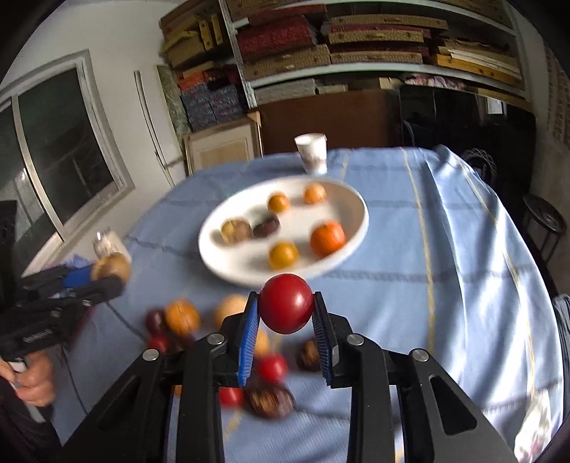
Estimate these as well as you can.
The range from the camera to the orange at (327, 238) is 0.257 meters.
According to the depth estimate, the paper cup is 0.456 meters from the camera.
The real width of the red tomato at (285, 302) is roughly 0.030 meters.
